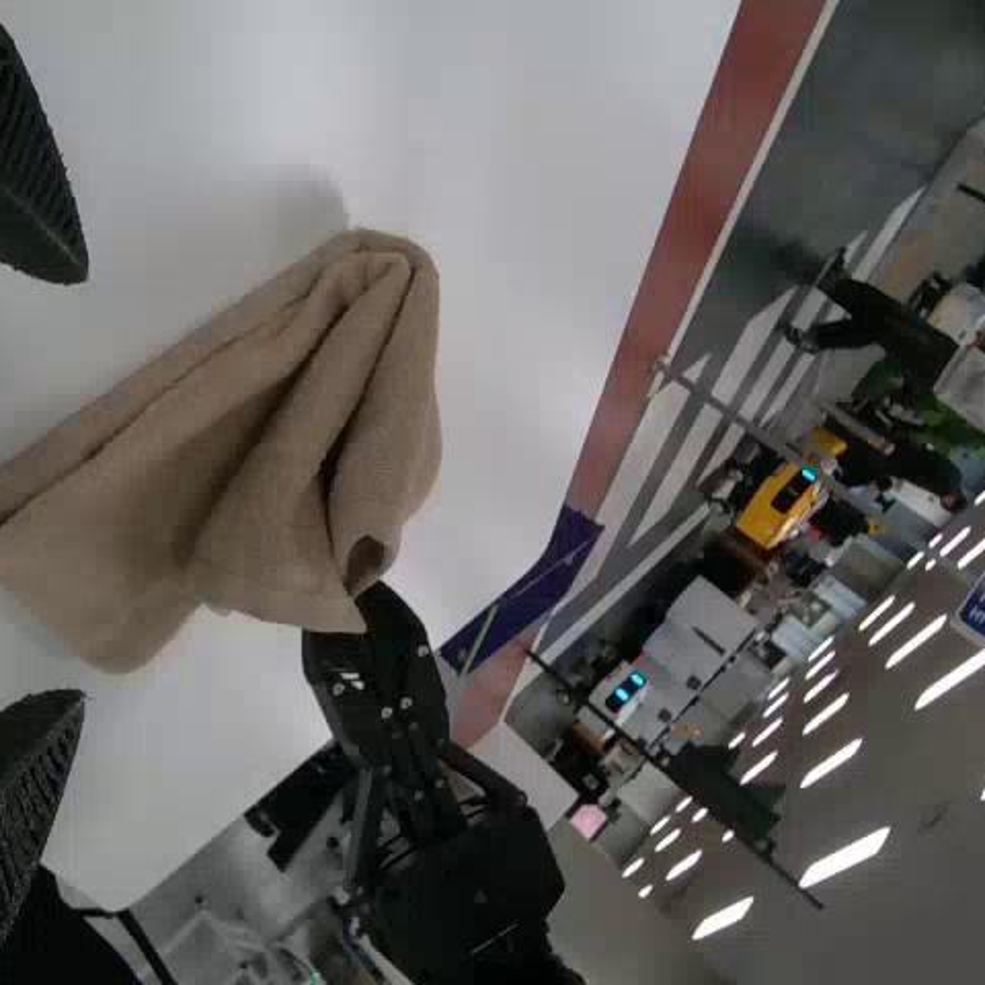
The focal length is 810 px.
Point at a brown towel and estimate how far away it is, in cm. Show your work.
Position in the image: (251, 473)
Opposite edges: (59, 631), (434, 372)
Apparent span = √((434 − 59)² + (631 − 372)²) = 456 px
Real span ≈ 21.7 cm
Distance = focal length × real span ÷ apparent span = 810 × 21.7 ÷ 456 = 38.5 cm
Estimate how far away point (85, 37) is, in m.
0.236
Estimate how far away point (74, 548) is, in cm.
35.4
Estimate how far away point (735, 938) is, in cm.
628.5
